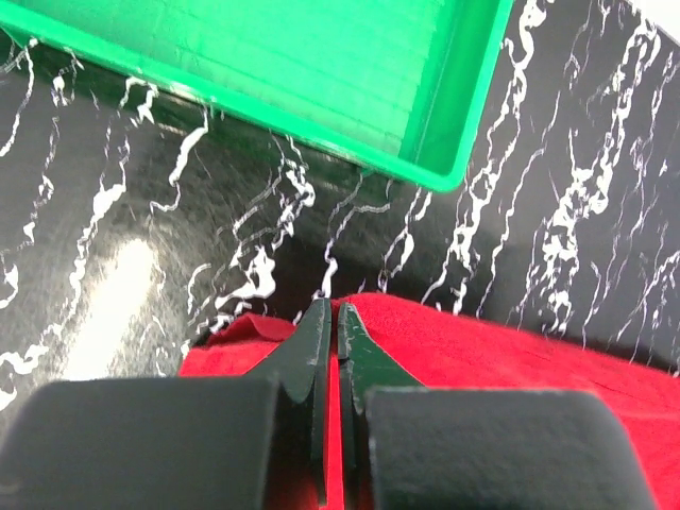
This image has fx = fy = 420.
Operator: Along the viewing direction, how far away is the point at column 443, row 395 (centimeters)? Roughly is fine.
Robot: Roughly 3 centimeters from the viewpoint.
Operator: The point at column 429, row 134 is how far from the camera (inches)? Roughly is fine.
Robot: Close to 14 inches.
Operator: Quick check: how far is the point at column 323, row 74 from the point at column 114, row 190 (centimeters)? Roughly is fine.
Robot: Roughly 19 centimeters.
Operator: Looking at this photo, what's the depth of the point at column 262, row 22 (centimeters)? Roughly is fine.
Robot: Looks like 32 centimeters.
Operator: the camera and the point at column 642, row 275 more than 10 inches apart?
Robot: Yes
